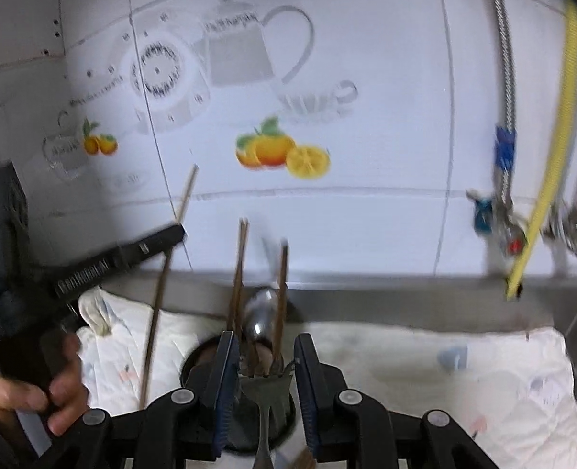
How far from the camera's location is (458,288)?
0.317 m

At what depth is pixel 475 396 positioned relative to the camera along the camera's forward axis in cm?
27.5

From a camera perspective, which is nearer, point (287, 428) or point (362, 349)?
point (287, 428)

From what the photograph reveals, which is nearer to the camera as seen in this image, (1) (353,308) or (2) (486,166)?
(2) (486,166)

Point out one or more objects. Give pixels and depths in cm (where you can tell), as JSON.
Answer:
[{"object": "holder", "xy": [198, 362]}, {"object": "spoon", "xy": [259, 322], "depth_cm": 29.2}, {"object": "yellow hose", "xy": [563, 122]}, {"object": "quilted mat", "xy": [477, 386], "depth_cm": 28.6}, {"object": "metal fork", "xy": [263, 394]}]

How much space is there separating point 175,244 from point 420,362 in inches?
12.69

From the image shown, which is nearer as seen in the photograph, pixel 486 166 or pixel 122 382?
pixel 486 166

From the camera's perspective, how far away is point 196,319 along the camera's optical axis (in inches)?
15.74

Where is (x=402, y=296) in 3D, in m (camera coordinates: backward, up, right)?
(-0.334, -0.073, 0.140)

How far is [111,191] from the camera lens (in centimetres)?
35.7

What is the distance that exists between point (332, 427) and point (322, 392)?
0.042 feet

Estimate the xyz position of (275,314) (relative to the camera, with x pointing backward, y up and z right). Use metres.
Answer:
(-0.293, -0.082, -0.013)

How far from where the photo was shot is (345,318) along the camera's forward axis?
36.2 centimetres

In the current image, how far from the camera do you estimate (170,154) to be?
0.320 m

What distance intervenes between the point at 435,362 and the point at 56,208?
63.1 centimetres

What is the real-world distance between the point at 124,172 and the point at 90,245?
17.5 cm

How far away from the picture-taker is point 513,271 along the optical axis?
0.989ft

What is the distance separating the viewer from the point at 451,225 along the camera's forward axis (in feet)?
1.003
